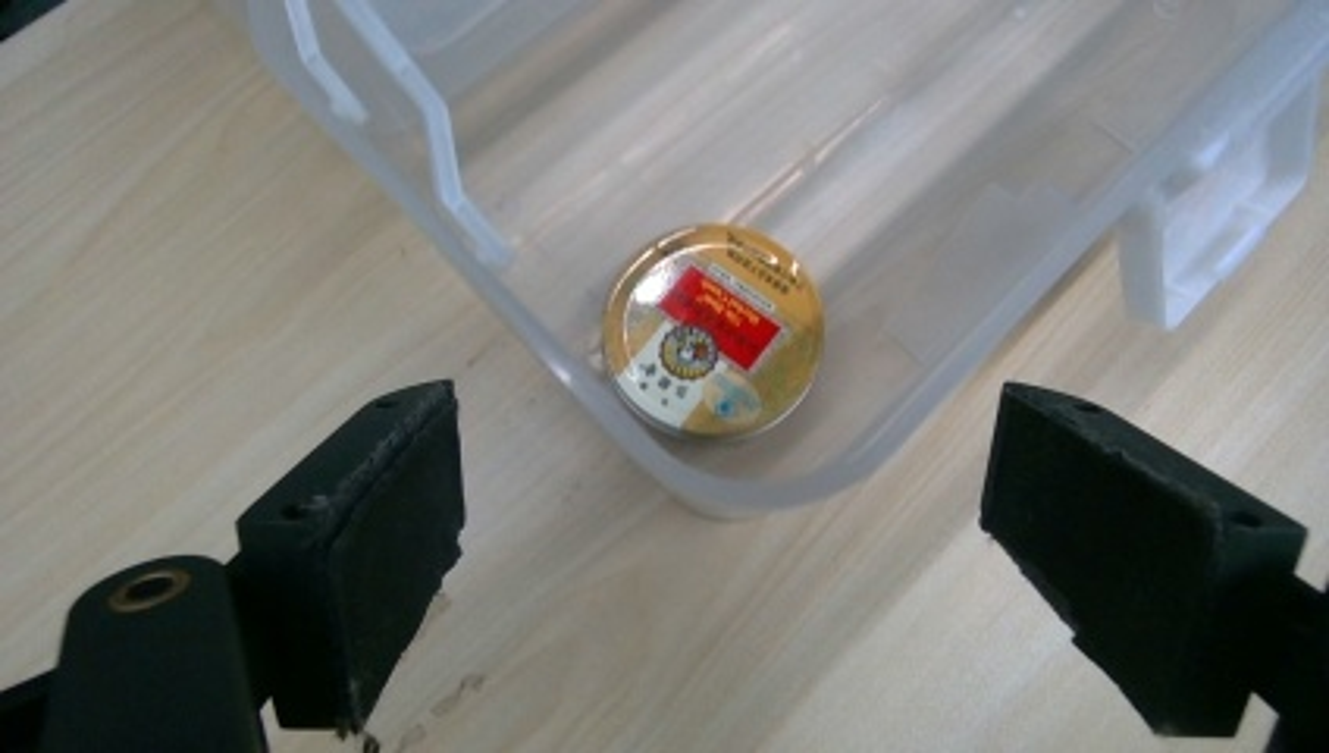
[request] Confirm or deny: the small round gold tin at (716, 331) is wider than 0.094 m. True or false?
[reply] false
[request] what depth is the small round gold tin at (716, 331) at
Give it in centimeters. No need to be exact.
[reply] 21
